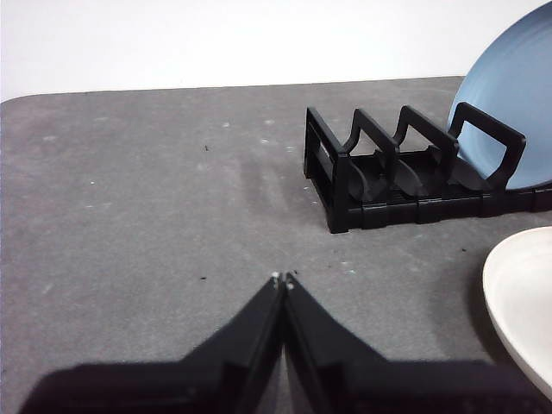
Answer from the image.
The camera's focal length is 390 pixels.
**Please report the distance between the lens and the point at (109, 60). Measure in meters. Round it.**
Close to 0.69 meters.

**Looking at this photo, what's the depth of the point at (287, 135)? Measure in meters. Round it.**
The camera is 0.54 meters from the point at (287, 135).

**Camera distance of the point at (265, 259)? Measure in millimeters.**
Roughly 321 millimeters from the viewpoint.

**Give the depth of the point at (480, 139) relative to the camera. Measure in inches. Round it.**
About 17 inches from the camera.

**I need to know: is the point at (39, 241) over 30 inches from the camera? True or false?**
false

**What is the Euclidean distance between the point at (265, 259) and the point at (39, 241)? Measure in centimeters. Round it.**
Roughly 20 centimeters in a straight line.

